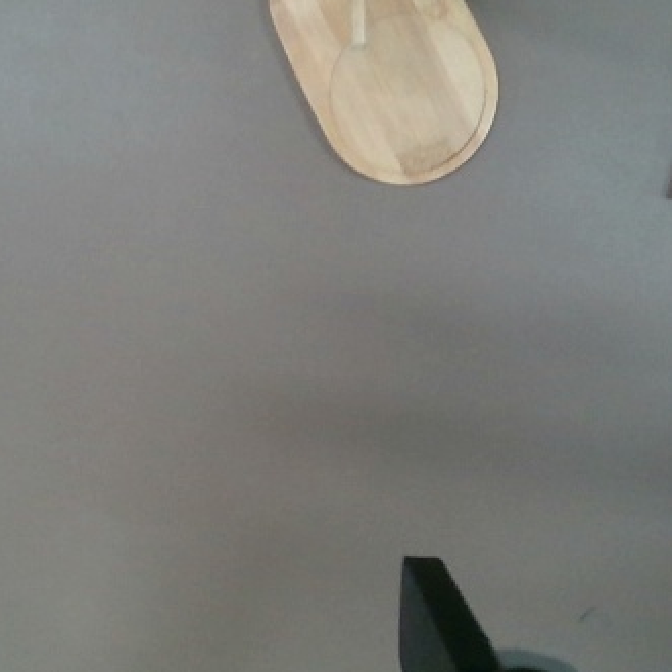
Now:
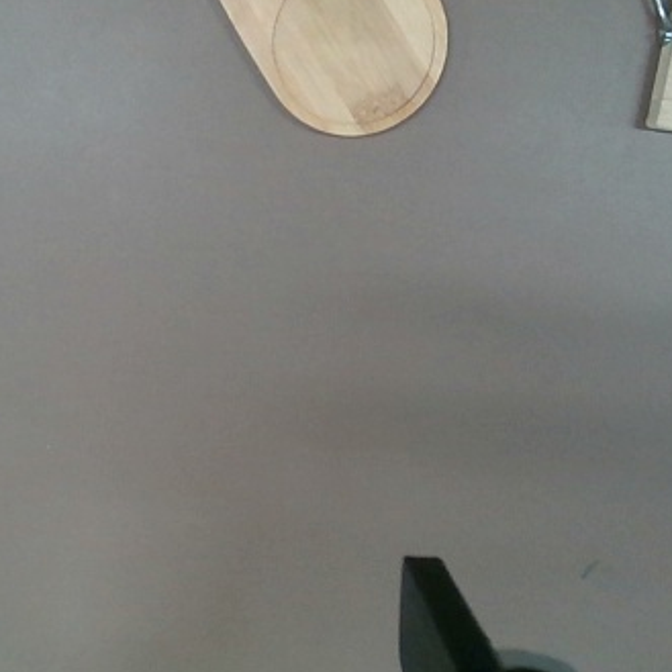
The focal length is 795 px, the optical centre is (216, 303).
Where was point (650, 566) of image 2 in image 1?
[643, 616]
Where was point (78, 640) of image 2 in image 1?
[86, 650]
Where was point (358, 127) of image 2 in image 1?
[404, 176]
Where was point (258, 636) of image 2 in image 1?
[262, 657]
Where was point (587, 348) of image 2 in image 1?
[602, 404]
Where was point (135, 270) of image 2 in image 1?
[175, 296]
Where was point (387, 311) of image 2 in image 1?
[415, 354]
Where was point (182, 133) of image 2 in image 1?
[233, 167]
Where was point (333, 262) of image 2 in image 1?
[368, 303]
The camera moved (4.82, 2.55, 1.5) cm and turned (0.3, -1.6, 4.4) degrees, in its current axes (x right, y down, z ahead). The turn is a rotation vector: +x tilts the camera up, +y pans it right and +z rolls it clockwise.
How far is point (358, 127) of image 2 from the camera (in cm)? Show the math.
In image 1: (404, 176)
Lens distortion: small
Without the rotation = (404, 176) rotated by (-0.3, 1.6, -4.4) degrees = (417, 164)
Shift in x = 417 − 358 = 59 px
Pixels from centre = 417 − 216 = 201 px
Depth = (focal length × move right − pixels from centre × move ahead) / shift = (795 × 4.82 − 201 × 1.5) / 59 = (3831.9 − 301.5) / 59 = 3530.4 / 59 = 59.8 cm
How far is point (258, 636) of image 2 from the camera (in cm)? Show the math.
In image 1: (262, 657)
Lens distortion: small
Without the rotation = (262, 657) rotated by (-0.3, 1.6, -4.4) degrees = (312, 657)
Shift in x = 312 − 258 = 54 px
Pixels from centre = 312 − 216 = 96 px
Depth = (focal length × move right − pixels from centre × move ahead) / shift = (795 × 4.82 − 96 × 1.5) / 54 = (3831.9 − 144) / 54 = 3687.9 / 54 = 68.3 cm
